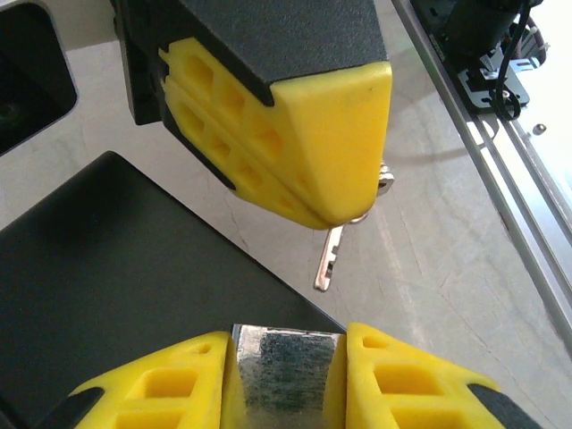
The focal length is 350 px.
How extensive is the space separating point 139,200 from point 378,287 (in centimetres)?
22.2

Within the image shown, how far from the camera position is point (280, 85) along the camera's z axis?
0.242 feet

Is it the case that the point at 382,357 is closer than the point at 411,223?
Yes

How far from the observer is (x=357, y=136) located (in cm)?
8.5

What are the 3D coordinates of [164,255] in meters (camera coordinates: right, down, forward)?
(-0.036, 0.012, 0.109)

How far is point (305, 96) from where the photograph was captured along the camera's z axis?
0.075 m

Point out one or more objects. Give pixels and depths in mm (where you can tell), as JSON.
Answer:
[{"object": "silvery padlock", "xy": [286, 371], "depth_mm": 81}, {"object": "key", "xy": [328, 259]}]

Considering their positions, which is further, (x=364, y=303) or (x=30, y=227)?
(x=364, y=303)

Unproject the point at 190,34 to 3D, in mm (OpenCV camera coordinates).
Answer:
(-20, -41, 79)

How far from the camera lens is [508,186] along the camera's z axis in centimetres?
33.7

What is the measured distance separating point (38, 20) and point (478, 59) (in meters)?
0.434

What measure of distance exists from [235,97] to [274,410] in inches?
2.93

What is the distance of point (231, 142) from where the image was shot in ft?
0.325

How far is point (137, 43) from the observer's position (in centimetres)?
9.9

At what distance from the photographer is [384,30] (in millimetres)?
426

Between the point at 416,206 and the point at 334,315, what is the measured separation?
5.06 inches

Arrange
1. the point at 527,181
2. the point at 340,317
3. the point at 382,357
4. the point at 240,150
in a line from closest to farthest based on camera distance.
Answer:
the point at 382,357
the point at 240,150
the point at 340,317
the point at 527,181

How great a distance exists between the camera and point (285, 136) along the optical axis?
0.081m
